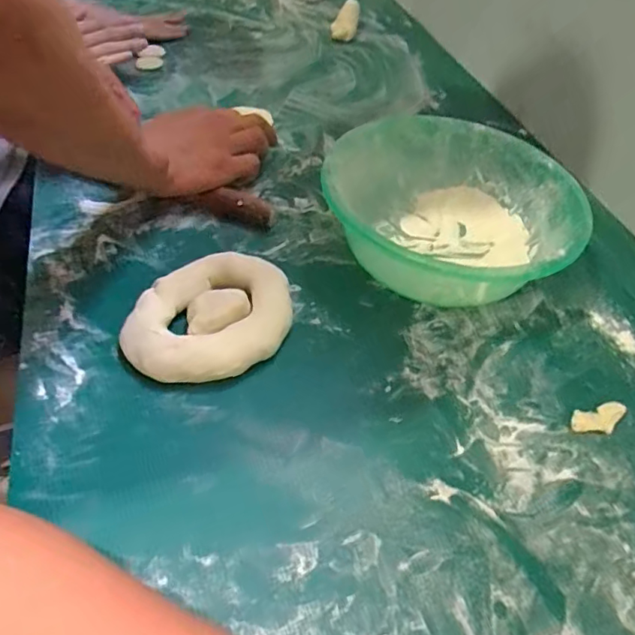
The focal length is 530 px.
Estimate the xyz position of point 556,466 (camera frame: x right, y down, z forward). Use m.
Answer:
(0.171, 0.107, 0.377)

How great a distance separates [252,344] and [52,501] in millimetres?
166

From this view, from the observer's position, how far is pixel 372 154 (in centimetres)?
50.7

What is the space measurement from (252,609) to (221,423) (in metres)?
0.123

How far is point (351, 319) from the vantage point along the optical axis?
18.04 inches

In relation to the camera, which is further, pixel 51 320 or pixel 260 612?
pixel 51 320

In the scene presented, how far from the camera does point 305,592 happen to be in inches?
12.20

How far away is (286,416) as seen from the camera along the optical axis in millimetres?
387

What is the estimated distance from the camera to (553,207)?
492mm

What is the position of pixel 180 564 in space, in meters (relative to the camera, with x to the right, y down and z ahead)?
(-0.082, 0.147, 0.314)

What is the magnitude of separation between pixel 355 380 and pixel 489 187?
0.279 metres

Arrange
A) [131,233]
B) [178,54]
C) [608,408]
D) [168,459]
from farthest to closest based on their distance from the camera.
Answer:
[178,54] > [131,233] > [608,408] > [168,459]

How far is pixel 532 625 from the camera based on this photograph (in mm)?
308

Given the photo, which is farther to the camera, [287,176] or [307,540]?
[287,176]

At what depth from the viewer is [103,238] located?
0.497 m

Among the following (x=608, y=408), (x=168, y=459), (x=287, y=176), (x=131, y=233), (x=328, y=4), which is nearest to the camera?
(x=168, y=459)

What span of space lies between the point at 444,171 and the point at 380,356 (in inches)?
9.76

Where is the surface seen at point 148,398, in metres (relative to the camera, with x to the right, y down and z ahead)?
(-0.124, 0.059, 0.387)

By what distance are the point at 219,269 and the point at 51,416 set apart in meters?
0.168

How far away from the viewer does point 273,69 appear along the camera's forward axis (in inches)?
30.22

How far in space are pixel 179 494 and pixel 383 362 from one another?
0.597ft

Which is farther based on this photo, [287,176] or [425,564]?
[287,176]

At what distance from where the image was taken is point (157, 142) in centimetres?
48.8
